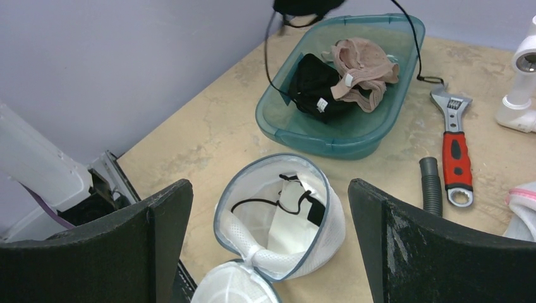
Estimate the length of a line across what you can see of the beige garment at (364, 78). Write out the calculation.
Actual size ~ 13.1 cm
Edge pixels: (331, 51), (383, 94)
Apparent size = sqrt((383 - 331)**2 + (94 - 51)**2) = 67 px
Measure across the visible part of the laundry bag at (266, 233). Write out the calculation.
Actual size ~ 16.2 cm
Edge pixels: (213, 220), (335, 252)
Apparent size = sqrt((335 - 213)**2 + (252 - 220)**2) = 126 px
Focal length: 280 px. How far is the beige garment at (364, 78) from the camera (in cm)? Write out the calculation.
Distance = focal length * actual size / apparent size = 280 * 13.1 / 67 = 54.7 cm
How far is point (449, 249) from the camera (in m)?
0.065
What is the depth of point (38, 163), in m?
0.365
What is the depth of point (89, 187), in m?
0.421
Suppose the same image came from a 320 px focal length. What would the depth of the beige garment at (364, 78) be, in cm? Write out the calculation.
Distance = focal length * actual size / apparent size = 320 * 13.1 / 67 = 62.6 cm
